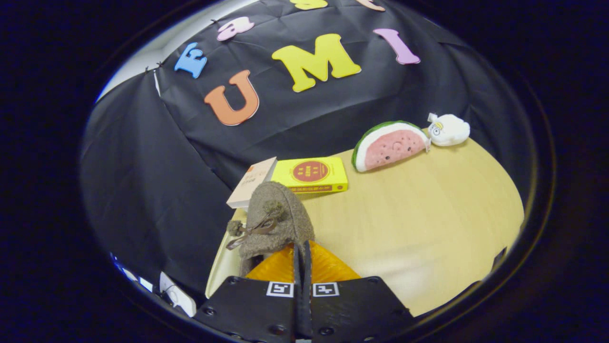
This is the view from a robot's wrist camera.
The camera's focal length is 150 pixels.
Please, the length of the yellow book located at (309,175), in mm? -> approx. 268 mm
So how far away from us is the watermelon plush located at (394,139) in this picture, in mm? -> approx. 444 mm
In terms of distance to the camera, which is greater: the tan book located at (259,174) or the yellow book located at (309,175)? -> the tan book
